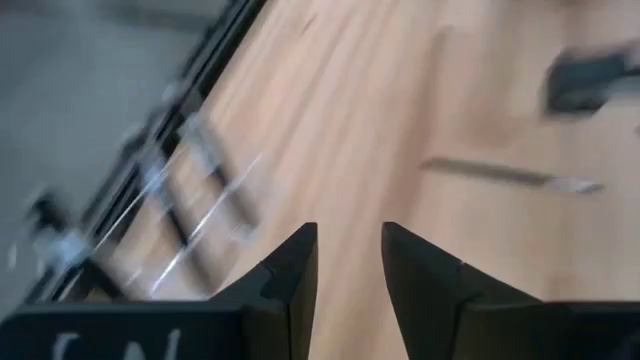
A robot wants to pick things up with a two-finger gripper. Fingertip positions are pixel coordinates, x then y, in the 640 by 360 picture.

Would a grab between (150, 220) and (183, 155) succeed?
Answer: Yes

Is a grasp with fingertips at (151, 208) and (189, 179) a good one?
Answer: Yes

